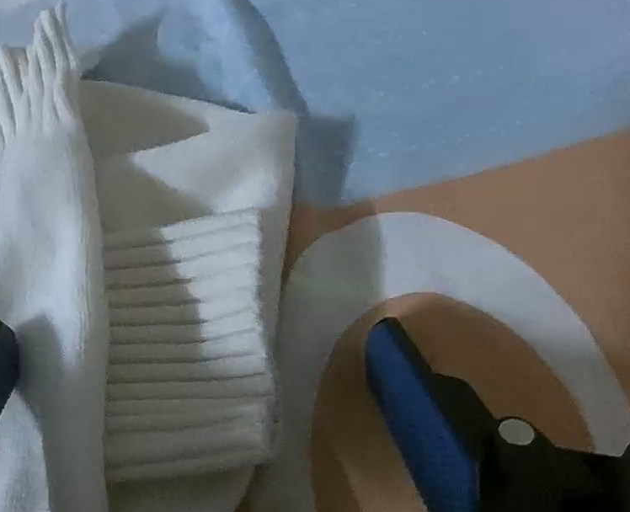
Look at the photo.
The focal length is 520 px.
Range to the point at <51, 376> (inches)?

3.9 inches.

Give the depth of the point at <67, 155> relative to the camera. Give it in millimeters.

123 millimeters.

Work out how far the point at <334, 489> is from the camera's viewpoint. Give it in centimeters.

11.5 centimeters.

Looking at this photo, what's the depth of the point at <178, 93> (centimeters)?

18.0 centimeters.

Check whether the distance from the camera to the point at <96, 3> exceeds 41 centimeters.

No.

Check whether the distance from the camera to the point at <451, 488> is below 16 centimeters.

Yes.

